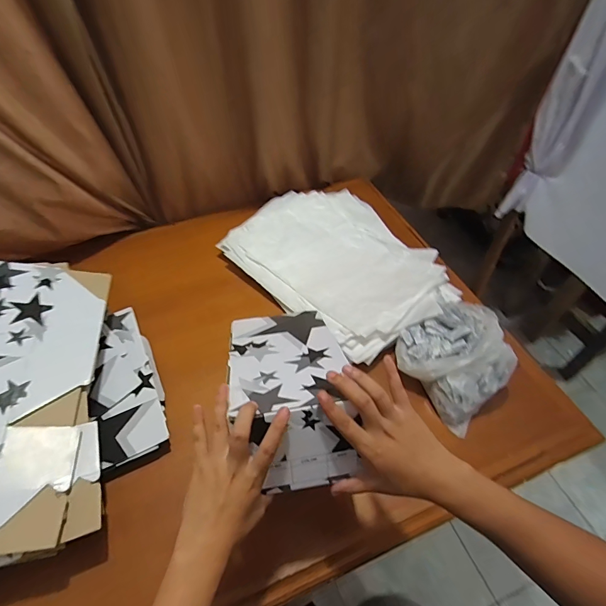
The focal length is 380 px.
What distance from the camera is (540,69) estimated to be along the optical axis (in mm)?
773

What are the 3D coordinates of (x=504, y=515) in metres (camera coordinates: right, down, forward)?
(0.179, 0.189, 0.341)

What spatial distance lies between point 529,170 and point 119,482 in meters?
1.000

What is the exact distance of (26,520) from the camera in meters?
0.428

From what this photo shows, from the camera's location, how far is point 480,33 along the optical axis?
722 millimetres

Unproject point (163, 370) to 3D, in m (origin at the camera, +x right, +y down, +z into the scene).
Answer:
(-0.254, 0.124, 0.687)

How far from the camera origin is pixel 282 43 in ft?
2.312

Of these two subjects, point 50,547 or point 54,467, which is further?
point 54,467

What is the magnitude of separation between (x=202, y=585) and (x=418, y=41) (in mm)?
922

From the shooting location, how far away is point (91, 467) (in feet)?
1.592

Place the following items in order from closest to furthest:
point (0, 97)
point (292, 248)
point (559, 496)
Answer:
point (0, 97)
point (292, 248)
point (559, 496)

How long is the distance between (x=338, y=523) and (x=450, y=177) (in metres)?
0.860

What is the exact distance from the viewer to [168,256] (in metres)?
0.850

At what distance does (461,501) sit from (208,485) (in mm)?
234

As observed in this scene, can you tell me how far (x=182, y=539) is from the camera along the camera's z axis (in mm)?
324

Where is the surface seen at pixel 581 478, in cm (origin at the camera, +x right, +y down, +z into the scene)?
(87.5, 55.3, 121.5)

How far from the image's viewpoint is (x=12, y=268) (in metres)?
0.601

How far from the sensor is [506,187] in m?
1.020

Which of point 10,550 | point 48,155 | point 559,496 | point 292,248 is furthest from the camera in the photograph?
point 559,496

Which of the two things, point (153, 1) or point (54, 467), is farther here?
point (153, 1)

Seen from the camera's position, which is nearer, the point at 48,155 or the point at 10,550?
the point at 10,550

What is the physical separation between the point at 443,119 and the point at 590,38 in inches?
10.83

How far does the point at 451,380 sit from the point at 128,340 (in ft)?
1.777
